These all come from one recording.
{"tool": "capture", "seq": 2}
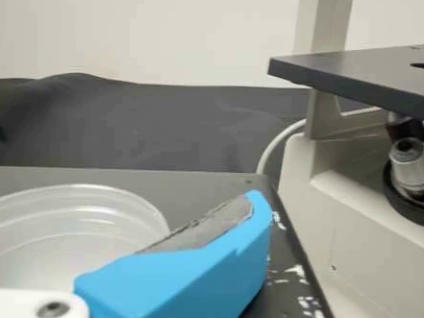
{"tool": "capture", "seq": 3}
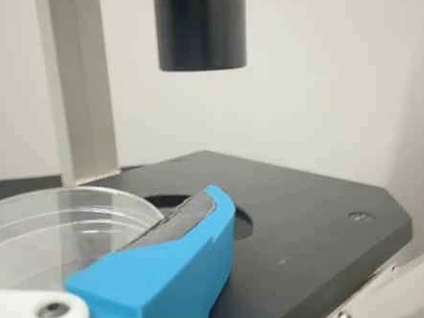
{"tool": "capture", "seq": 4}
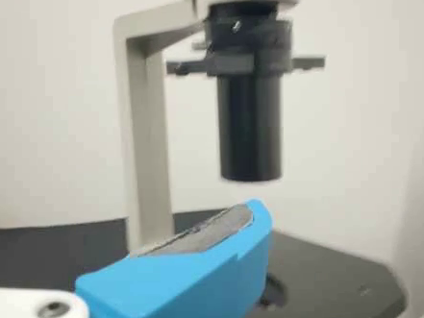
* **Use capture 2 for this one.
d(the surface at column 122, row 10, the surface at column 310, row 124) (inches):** 39
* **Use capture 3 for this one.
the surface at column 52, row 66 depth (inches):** 12
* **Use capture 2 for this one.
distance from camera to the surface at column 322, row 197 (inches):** 13
